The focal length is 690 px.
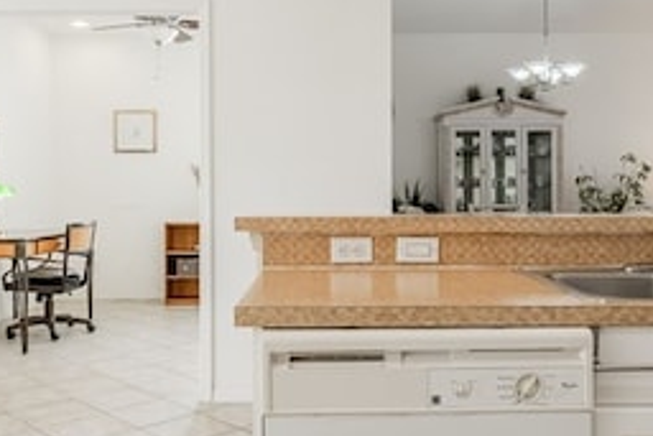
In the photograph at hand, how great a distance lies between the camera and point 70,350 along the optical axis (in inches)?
184

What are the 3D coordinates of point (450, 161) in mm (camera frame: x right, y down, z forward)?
(1162, -543, 6406)

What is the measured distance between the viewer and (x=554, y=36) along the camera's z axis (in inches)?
263

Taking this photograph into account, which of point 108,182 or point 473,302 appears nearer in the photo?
point 473,302

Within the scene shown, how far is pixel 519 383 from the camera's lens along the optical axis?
50.4 inches

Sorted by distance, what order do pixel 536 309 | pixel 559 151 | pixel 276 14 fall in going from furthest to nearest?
pixel 559 151 → pixel 276 14 → pixel 536 309

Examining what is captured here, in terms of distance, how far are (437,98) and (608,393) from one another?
18.9 ft

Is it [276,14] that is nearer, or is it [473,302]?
[473,302]

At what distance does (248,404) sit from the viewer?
11.4ft

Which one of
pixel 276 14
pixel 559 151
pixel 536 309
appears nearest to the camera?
pixel 536 309

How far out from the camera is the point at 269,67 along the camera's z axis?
3.42m

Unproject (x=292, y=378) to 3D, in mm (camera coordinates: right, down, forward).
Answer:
(-62, 291, 1278)

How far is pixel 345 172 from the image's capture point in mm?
3443

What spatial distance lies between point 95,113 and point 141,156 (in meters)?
0.62

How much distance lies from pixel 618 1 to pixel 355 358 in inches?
233

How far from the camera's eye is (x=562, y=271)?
186 centimetres

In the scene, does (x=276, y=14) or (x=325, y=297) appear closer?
(x=325, y=297)

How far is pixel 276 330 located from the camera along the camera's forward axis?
129cm

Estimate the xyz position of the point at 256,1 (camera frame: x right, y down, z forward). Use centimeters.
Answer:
(-35, -110, 341)

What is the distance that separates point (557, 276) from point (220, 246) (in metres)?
2.03

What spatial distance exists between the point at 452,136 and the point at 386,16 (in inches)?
124

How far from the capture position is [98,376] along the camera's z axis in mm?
4061

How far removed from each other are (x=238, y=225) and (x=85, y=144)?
17.2 ft
